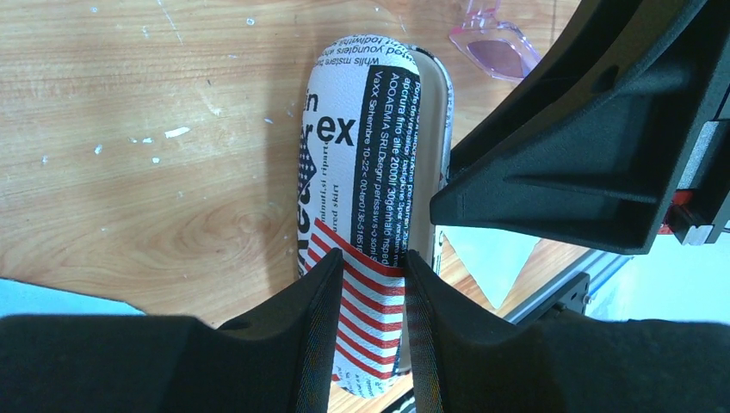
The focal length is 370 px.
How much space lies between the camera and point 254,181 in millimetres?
168

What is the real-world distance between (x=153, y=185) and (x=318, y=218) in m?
0.064

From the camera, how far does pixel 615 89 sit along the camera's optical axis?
10.7cm

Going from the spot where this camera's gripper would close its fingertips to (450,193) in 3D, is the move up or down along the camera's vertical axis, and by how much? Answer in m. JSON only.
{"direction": "up", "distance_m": 0.025}

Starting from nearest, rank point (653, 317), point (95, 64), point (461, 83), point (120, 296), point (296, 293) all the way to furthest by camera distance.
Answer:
1. point (296, 293)
2. point (95, 64)
3. point (120, 296)
4. point (461, 83)
5. point (653, 317)

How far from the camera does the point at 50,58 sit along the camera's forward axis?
0.380 ft

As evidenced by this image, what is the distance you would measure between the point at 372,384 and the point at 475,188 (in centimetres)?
9.5

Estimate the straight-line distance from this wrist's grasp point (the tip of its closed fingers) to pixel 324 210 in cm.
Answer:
2.6

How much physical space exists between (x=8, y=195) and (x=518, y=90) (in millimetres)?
186

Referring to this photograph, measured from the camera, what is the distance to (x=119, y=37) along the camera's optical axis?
125 mm

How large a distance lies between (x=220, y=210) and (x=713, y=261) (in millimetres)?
681

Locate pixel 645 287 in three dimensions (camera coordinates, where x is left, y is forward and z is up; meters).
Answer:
(-0.459, 0.616, -0.130)

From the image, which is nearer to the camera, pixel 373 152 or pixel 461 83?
pixel 373 152

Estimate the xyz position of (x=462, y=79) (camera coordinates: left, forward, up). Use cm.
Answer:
(-5.9, 24.2, 8.5)

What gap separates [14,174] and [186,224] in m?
0.055

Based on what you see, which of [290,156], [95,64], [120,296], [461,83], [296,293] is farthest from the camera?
[461,83]

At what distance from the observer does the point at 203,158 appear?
15.2cm

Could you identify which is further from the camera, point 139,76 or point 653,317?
point 653,317

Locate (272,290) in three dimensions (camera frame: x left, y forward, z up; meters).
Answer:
(0.050, 0.186, -0.040)

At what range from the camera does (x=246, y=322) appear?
0.076m

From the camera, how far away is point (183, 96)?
0.142 m

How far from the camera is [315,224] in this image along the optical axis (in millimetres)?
155

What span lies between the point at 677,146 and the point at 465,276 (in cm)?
19.9

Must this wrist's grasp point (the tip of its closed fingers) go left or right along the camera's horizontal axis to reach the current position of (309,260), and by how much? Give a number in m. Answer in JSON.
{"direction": "left", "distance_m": 0.027}

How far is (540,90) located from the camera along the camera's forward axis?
0.147m

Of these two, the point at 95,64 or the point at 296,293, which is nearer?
the point at 296,293

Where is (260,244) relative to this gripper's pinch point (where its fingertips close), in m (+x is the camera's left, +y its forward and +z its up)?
(0.052, 0.027, 0.002)
